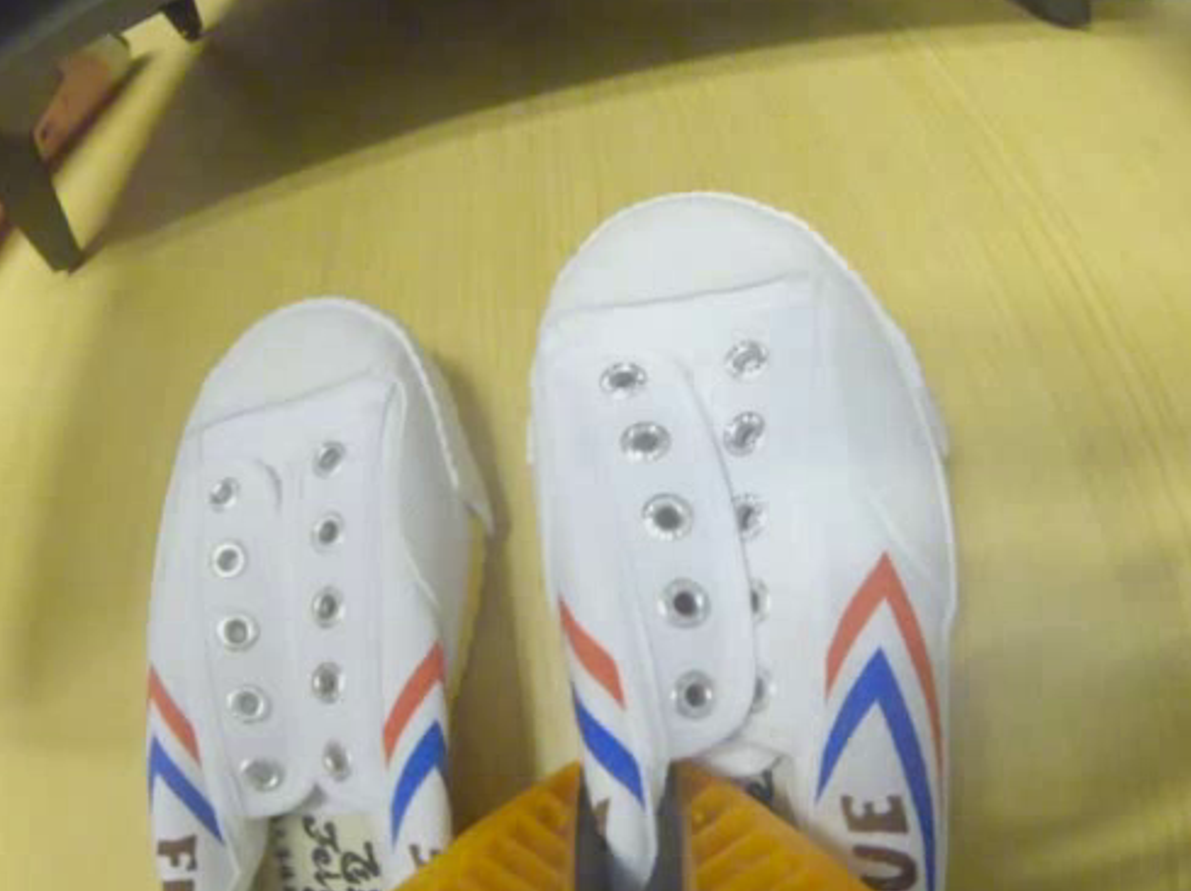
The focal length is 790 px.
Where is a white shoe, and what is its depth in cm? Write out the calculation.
Position in the image: (739, 436)
Opposite edges: (546, 566), (953, 566)
Span in pixels = 953 - 546 = 407 px
Actual span ≈ 7.9 cm
Depth = focal length · actual span / span in pixels = 790 · 7.9 / 407 = 15.3 cm
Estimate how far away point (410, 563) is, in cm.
16.0
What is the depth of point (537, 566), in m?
0.198
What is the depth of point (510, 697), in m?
0.184
